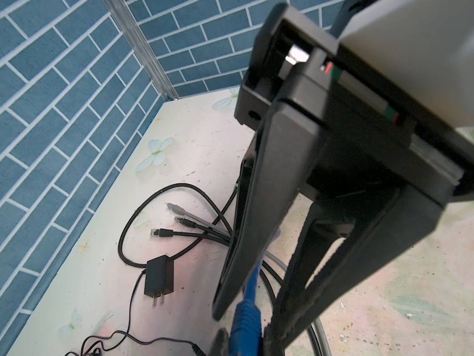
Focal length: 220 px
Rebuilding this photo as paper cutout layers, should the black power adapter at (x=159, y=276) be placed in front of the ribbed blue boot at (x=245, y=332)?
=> No
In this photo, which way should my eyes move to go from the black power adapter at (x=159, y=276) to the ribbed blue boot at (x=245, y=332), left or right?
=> Right
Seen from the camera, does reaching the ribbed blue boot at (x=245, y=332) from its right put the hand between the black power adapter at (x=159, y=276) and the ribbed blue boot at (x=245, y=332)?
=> No
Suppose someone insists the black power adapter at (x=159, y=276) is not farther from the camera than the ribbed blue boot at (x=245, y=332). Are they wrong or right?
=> Wrong
